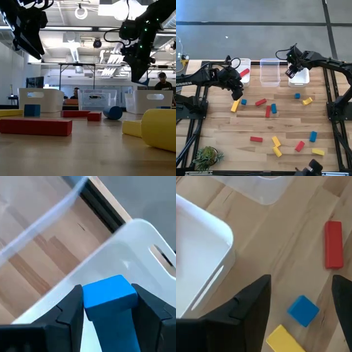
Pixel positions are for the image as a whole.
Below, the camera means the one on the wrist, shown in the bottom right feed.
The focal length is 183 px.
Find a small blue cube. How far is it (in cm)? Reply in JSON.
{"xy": [303, 310], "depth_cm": 24.1}
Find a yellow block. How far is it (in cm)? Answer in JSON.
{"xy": [284, 339], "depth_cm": 24.9}
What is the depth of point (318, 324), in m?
0.267
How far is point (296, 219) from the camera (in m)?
0.308
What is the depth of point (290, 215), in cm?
30.9
